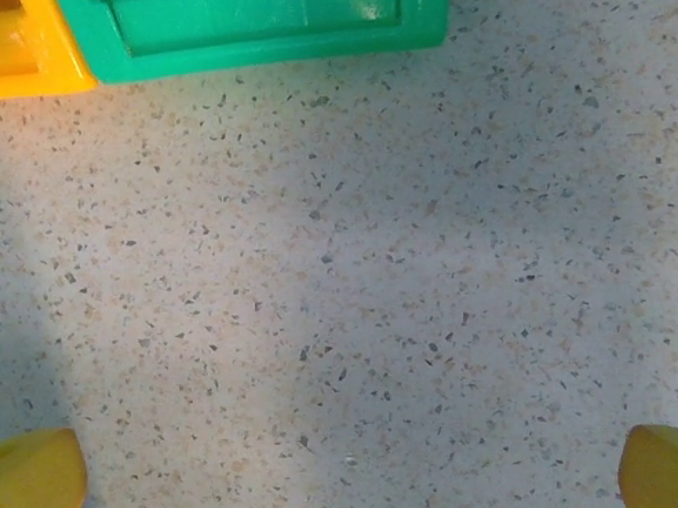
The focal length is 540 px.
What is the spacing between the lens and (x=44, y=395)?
0.211 m

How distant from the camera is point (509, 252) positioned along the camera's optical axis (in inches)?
7.78

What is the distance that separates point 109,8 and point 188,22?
2.4 centimetres

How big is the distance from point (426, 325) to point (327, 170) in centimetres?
6.9

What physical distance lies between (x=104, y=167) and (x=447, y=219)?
0.449 feet

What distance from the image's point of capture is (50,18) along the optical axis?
169 millimetres

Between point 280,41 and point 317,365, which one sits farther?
point 317,365

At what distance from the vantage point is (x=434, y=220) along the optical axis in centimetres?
20.1

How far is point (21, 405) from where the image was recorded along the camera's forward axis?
21.1 cm

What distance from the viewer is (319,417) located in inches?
7.86

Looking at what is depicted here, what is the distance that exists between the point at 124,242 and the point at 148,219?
1.3cm

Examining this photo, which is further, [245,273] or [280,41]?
[245,273]

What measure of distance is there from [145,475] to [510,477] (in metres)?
0.136

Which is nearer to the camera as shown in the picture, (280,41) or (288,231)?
(280,41)

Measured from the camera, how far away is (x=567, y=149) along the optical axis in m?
0.198

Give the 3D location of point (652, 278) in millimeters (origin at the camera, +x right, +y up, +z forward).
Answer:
(113, -9, 192)

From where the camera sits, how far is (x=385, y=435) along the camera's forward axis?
7.74 inches

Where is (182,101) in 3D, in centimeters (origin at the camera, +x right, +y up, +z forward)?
(-6.2, 6.1, 21.5)

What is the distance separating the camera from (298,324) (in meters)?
0.203

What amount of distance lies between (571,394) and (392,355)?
0.065m

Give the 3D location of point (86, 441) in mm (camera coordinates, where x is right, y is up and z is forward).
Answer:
(-98, -73, 208)
